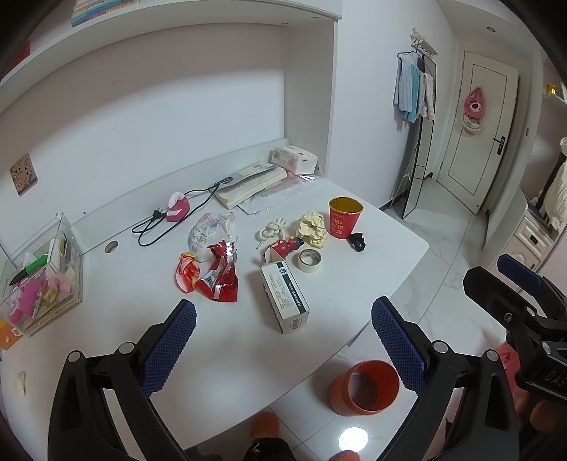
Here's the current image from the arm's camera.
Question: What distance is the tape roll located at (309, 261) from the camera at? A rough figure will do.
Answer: 44 cm.

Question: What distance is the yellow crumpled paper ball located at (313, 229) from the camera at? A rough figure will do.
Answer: 46 cm.

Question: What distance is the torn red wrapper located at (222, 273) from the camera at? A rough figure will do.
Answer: 38 cm.

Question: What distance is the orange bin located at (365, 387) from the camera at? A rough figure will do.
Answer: 77 cm.

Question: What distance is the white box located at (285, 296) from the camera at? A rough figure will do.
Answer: 31 cm.

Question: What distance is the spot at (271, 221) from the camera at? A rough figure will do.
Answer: 53 cm.

